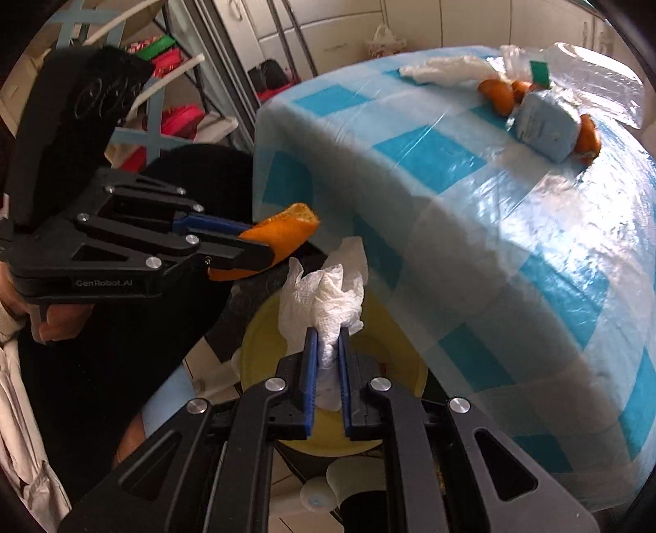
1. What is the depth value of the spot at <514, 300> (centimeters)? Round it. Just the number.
9
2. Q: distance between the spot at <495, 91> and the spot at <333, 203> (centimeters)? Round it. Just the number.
18
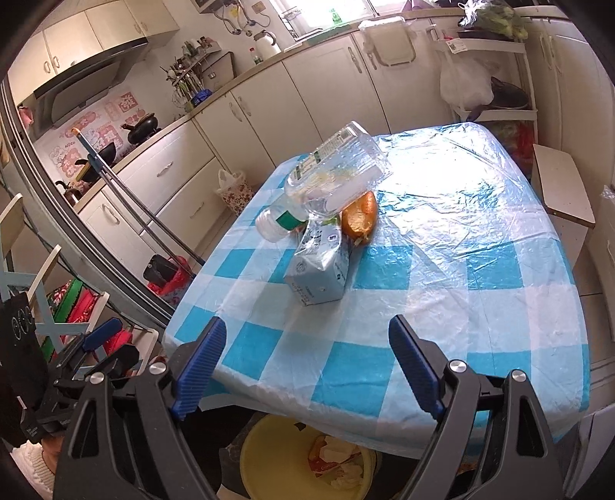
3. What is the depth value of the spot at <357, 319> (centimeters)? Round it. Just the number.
20
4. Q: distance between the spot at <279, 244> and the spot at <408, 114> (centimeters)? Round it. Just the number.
97
